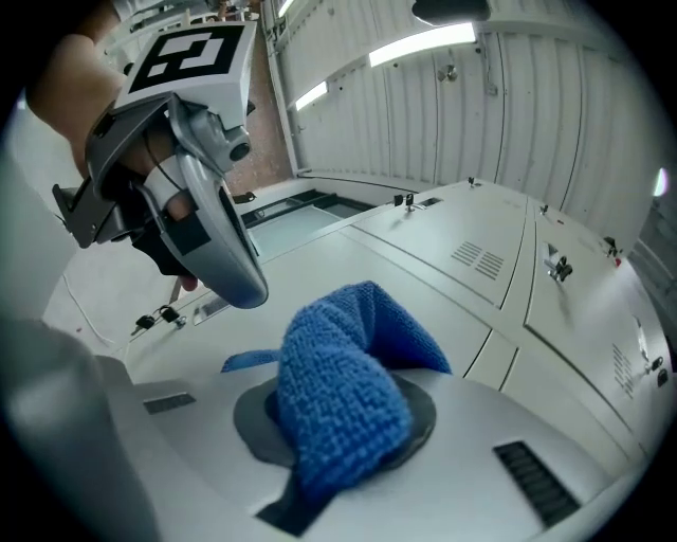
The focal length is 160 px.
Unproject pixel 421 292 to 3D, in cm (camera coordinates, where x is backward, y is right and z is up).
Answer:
(-15.6, 8.6, -2.4)

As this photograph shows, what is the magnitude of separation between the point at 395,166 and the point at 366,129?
829 millimetres

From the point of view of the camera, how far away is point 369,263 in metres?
0.203

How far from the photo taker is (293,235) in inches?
89.21

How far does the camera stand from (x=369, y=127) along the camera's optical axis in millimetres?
2063

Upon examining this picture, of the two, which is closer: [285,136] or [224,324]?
[224,324]

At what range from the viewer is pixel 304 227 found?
2.460 meters

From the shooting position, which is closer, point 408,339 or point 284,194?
point 408,339

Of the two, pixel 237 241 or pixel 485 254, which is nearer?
pixel 237 241

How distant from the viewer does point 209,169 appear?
75mm

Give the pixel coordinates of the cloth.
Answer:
(348, 380)

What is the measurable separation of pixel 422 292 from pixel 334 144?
3780mm

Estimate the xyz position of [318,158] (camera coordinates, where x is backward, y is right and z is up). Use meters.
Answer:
(-3.443, -0.509, 2.740)

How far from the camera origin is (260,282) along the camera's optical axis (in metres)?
0.099

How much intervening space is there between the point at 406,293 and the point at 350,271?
2.80 inches

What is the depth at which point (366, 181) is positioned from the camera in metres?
2.537

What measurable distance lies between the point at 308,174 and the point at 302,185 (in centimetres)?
52.3

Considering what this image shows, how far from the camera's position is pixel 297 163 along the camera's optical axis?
390.2 cm
